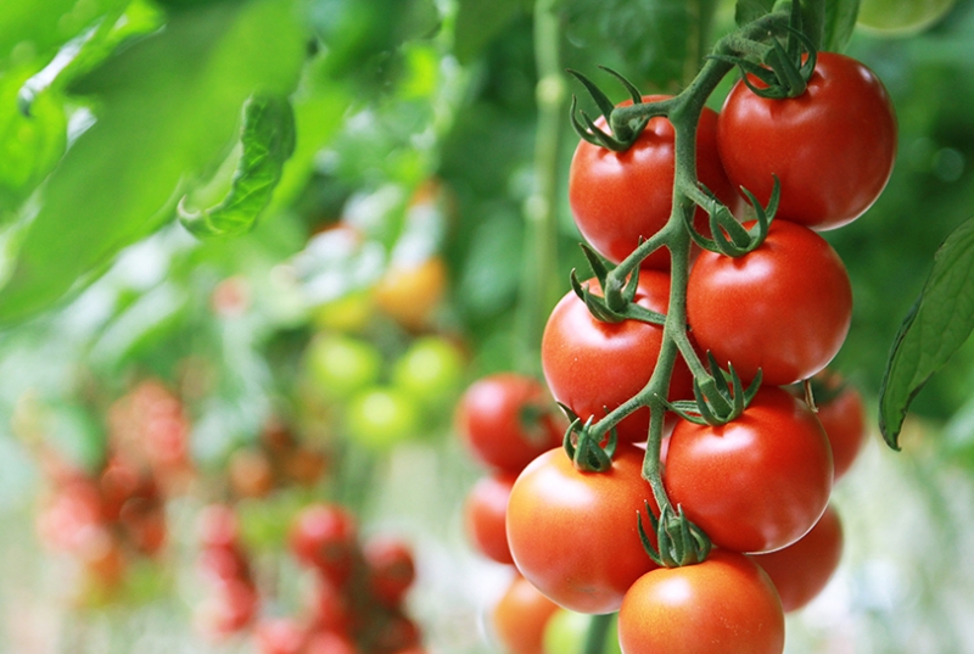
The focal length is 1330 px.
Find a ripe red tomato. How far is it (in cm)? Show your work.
Location: (813, 143)
Endpoints: (721, 157), (895, 130)
Span in the image = √((895 − 721)² + (157 − 130)²) = 176 px
Real span ≈ 4.3 cm
Distance from the camera = focal length × real span / span in the image = 1330 × 4.3 / 176 = 32.5 cm
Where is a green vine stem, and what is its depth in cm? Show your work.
Location: (679, 241)
Endpoints: (658, 504), (720, 40)
Span in the image = √((720 − 658)² + (504 − 40)²) = 468 px
Real span ≈ 11.4 cm
Distance from the camera = focal length × real span / span in the image = 1330 × 11.4 / 468 = 32.4 cm
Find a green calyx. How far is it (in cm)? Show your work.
Location: (673, 538)
Endpoints: (637, 516), (706, 557)
Span in the image = √((706 − 637)² + (557 − 516)²) = 80 px
Real span ≈ 1.9 cm
Distance from the camera = focal length × real span / span in the image = 1330 × 1.9 / 80 = 31.6 cm
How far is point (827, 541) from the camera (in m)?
0.381
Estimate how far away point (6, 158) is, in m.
0.439
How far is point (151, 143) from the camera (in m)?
0.436
